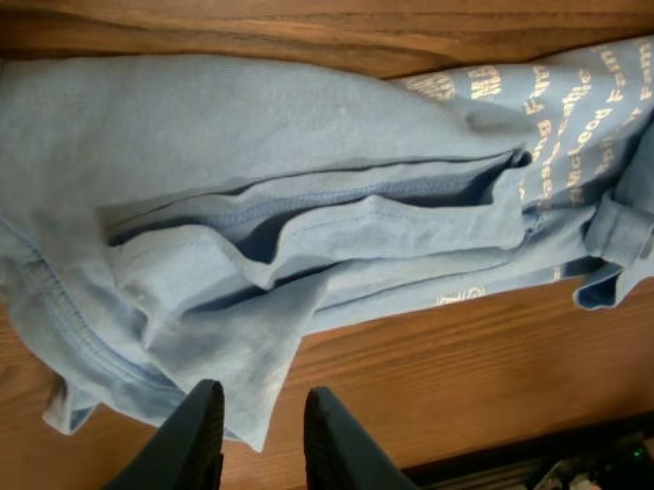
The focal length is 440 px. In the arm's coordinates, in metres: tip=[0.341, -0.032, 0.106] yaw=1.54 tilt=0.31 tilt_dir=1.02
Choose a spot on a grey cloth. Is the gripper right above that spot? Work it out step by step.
Grey cloth: at (209, 206)
Going straight down, the gripper lands at: (200, 197)
Gap right in the image: about 0.003 m
Gap up in the image: about -0.004 m
Image right, in the arm's axes = (cos(yaw), sin(yaw)) = (cos(1.54), sin(1.54)) = (0.031, 1.000)
Image up, in the arm's axes = (-sin(yaw), cos(yaw)) = (-1.000, 0.031)
Move = gap right * image right + gap up * image up = 0.003 * (0.031, 1.000) + (-0.004) * (-1.000, 0.031) = (0.004, 0.003) m
Goal = tip + move = (0.341, -0.032) + (0.004, 0.003) = (0.345, -0.029) m
Length of the move = sqrt(0.004^2 + 0.003^2) = 0.005 m
Lined up (within 0.02 m)? 0.005 < 0.02, so yes
